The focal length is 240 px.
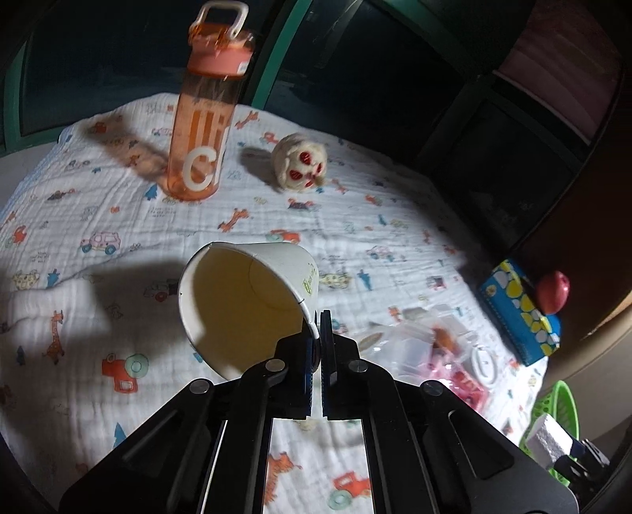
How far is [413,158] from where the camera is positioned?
754 millimetres

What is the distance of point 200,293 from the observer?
0.13 meters

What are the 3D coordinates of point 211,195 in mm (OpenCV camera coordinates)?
(-140, -79, 290)

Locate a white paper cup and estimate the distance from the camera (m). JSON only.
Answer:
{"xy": [245, 304], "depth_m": 0.157}

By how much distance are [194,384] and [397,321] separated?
0.26 metres

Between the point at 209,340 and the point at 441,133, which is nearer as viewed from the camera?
the point at 209,340

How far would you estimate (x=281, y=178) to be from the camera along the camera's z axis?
1.141 ft

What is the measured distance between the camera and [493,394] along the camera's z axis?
24.9cm

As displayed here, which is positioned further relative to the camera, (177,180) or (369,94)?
(369,94)

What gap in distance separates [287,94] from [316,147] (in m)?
0.23

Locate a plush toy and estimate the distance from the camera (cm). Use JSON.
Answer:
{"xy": [300, 164], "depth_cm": 33.0}

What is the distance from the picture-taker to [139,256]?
195mm

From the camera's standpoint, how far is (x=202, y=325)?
0.13 metres

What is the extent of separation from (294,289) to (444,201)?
0.78m

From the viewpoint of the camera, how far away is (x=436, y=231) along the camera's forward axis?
1.686ft

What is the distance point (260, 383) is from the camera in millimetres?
68

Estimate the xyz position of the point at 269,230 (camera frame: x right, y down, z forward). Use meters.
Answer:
(-0.059, -0.031, 0.296)

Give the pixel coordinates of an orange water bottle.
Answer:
(201, 119)

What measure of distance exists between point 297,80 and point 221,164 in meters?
0.31

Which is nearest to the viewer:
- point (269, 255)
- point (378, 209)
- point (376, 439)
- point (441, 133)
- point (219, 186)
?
point (376, 439)
